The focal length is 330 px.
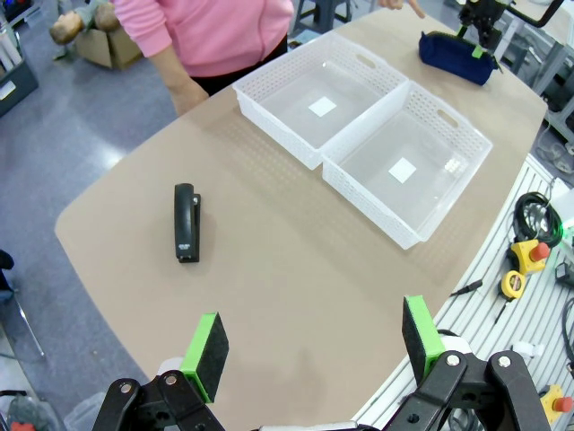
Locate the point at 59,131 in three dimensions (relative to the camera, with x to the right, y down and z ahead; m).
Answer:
(-1.512, -0.590, 1.718)

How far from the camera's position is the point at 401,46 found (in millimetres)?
763

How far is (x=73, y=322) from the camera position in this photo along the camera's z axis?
49.07 inches

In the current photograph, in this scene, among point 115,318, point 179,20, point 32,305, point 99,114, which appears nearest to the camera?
point 115,318

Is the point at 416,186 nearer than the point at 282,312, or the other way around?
the point at 282,312

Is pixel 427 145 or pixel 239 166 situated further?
pixel 427 145

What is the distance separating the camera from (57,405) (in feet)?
3.498

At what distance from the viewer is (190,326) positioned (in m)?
0.454

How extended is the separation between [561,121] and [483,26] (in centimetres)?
218.3

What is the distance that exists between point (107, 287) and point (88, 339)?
106.7cm

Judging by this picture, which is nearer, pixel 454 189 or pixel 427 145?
pixel 454 189

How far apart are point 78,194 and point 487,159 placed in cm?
184.3

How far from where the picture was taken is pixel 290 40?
142.0 centimetres

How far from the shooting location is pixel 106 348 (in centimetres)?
121.6

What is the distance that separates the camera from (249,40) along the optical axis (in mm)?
706

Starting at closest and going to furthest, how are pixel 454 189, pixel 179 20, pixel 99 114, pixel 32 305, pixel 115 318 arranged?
pixel 115 318 → pixel 454 189 → pixel 179 20 → pixel 32 305 → pixel 99 114

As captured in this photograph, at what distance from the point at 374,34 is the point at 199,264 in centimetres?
74.7

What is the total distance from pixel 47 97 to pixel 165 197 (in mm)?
2267

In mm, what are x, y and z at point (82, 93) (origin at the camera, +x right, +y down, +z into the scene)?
(-1458, -900, 1860)

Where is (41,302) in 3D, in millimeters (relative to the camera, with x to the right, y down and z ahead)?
(-1244, 407, 1268)

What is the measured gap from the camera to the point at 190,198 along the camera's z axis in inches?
18.98

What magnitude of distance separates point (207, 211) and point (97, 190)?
0.227 metres

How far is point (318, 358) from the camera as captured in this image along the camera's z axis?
0.447 metres
